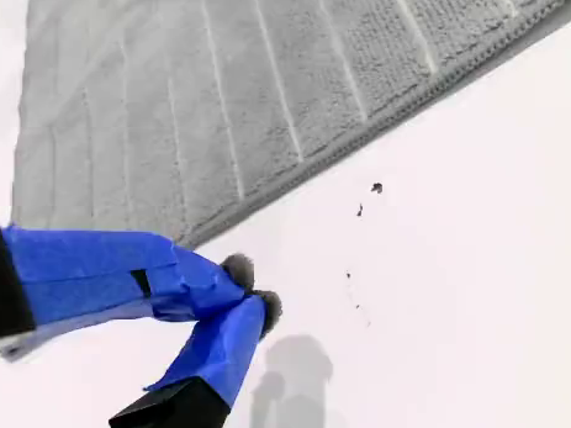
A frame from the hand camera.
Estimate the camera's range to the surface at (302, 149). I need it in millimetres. 192mm
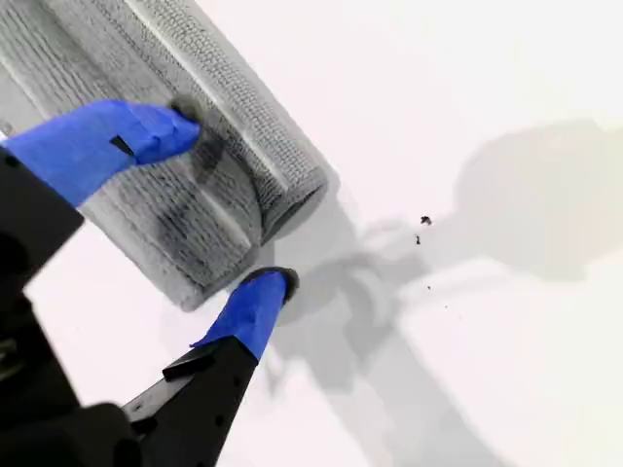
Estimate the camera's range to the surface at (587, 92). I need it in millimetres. 130mm
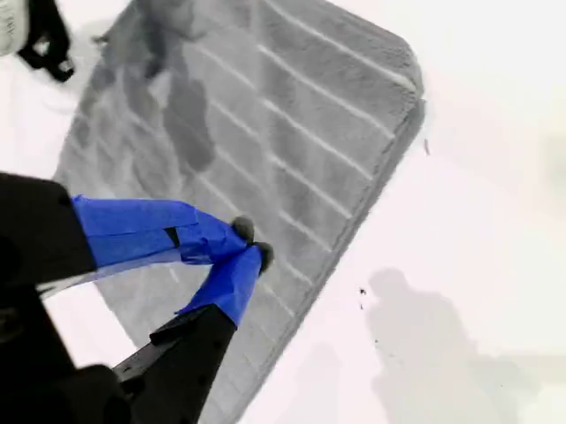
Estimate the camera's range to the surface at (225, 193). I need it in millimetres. 296mm
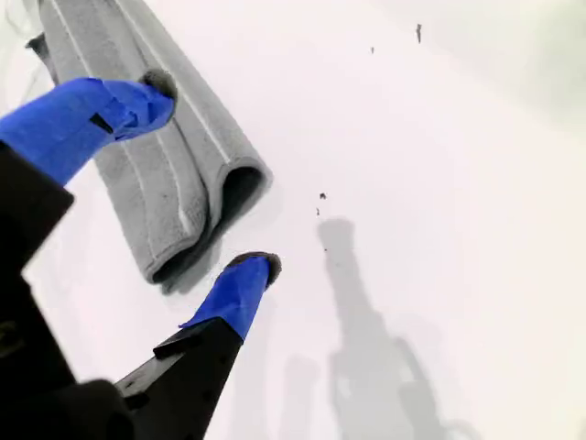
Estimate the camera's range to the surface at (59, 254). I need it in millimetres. 396mm
